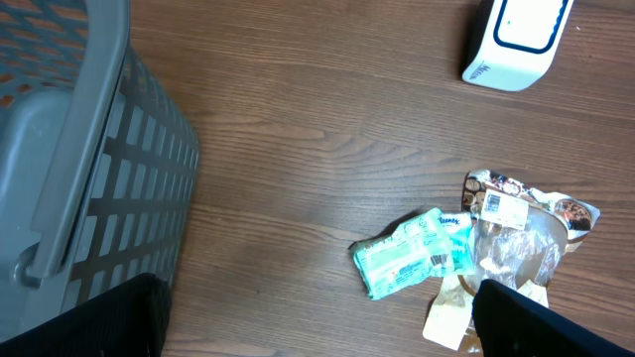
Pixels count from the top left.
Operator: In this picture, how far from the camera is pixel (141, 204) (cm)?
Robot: around 24.3 cm
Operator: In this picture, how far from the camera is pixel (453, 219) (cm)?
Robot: around 38.5 cm
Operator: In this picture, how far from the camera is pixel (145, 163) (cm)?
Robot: around 23.6 cm
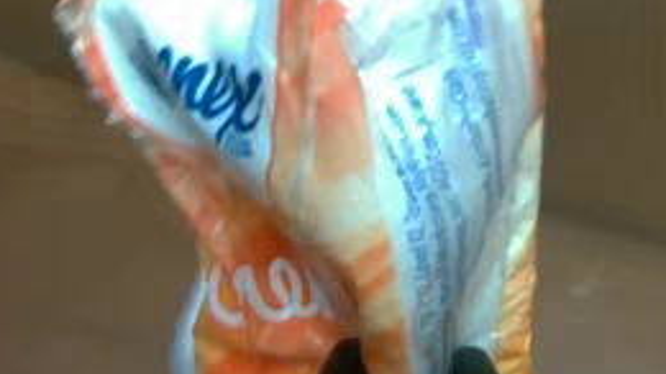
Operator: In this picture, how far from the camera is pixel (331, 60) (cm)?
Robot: around 7.9 cm
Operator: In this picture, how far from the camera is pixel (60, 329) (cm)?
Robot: around 41.0 cm
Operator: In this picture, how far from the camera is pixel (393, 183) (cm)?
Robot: around 8.2 cm
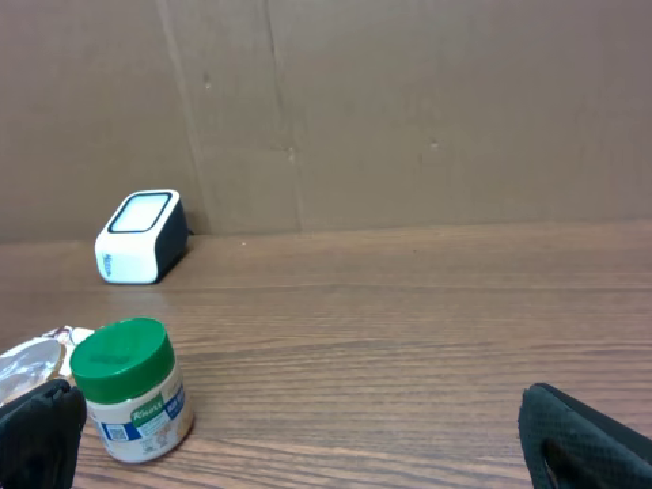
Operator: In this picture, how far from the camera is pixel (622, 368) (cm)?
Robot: around 34.6 cm
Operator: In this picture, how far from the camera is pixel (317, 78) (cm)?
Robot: around 56.9 cm
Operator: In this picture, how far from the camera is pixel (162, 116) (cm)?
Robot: around 63.1 cm
